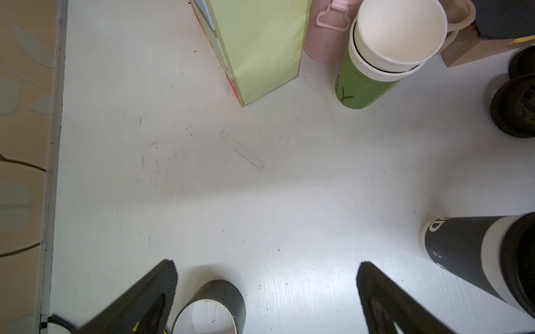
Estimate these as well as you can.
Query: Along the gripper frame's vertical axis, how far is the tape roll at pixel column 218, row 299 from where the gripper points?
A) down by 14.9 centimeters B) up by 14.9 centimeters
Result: A) down by 14.9 centimeters
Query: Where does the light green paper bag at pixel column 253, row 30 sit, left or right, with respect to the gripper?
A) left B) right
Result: A) left
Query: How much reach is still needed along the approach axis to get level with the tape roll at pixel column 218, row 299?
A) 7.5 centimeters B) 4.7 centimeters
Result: A) 7.5 centimeters
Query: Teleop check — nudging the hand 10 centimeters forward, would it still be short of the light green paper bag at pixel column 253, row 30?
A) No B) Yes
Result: B) Yes
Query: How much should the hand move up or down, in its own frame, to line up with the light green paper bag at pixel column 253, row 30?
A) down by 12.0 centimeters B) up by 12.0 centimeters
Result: B) up by 12.0 centimeters
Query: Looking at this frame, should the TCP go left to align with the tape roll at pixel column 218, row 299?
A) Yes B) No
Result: A) Yes
